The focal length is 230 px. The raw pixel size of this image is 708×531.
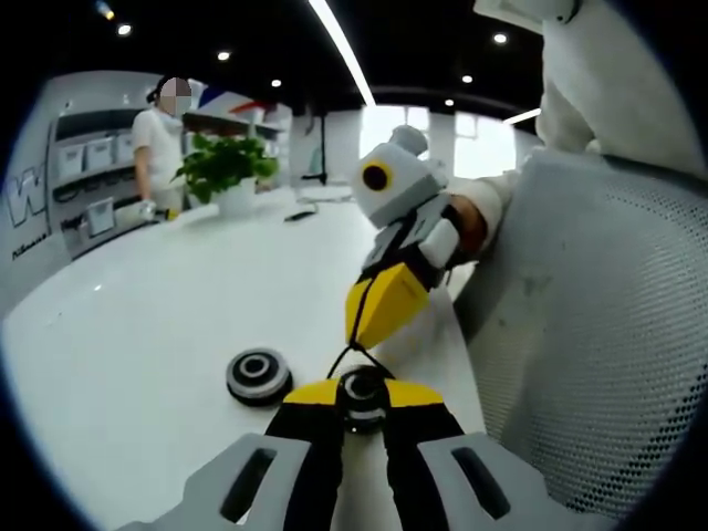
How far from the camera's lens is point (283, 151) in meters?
3.902

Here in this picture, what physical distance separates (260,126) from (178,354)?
393.9cm

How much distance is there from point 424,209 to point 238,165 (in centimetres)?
65.0

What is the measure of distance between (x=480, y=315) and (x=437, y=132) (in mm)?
5455

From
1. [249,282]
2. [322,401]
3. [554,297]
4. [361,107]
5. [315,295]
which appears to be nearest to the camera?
[322,401]

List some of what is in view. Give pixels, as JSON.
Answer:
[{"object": "thin black rubber ring", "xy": [344, 361]}]

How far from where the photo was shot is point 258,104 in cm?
321.8

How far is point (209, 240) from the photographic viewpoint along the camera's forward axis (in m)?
0.452

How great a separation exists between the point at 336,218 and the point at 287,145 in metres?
4.284

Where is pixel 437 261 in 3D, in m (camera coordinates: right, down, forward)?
(0.048, -0.006, 0.140)

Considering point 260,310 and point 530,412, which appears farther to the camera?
point 260,310

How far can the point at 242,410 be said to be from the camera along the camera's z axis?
115 mm

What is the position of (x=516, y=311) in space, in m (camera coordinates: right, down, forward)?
(0.134, 0.034, 0.168)

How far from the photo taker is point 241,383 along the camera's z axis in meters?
0.116

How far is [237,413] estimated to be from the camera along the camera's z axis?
113 millimetres

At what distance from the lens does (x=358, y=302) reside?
0.139 metres

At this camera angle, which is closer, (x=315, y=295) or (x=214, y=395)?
(x=214, y=395)

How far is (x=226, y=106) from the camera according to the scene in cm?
259.1
